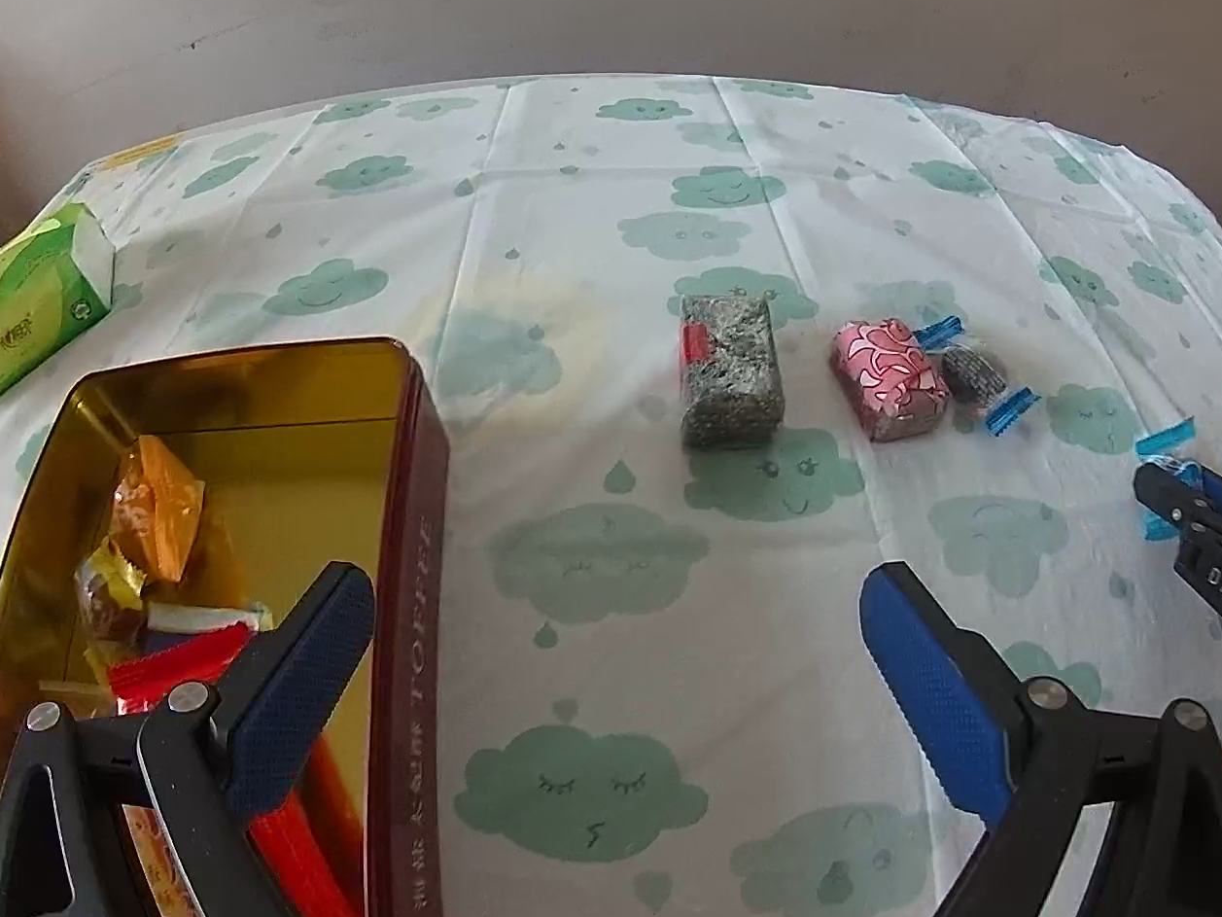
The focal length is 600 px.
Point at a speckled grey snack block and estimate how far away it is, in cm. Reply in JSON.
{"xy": [732, 392], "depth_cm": 20.8}
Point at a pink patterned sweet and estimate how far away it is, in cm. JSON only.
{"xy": [894, 392], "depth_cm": 21.0}
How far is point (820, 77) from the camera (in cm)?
100.9
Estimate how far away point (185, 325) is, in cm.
27.3
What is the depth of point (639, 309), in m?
0.271
